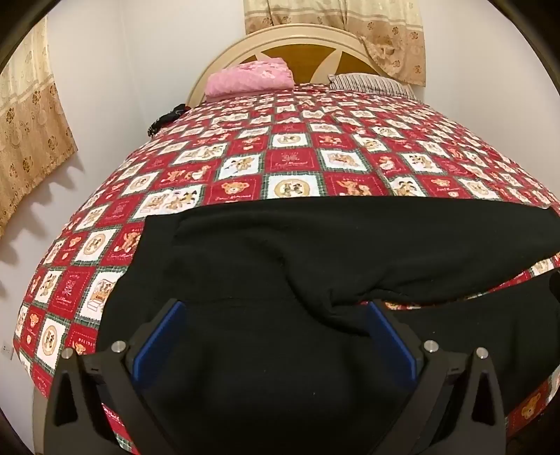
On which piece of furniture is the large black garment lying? On the bed
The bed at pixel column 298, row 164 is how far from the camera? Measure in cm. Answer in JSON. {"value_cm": 35.2}
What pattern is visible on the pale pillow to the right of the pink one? Stripes
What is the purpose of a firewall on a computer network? A firewall monitors network traffic and blocks connections that its security rules do not permit.
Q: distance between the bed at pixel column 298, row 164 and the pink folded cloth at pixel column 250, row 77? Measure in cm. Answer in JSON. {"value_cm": 112.6}
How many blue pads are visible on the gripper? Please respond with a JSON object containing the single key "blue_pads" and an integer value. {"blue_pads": 2}
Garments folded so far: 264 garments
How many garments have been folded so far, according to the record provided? A total of 264 garments have been folded so far.
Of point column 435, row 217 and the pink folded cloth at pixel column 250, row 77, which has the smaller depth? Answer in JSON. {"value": "point column 435, row 217"}
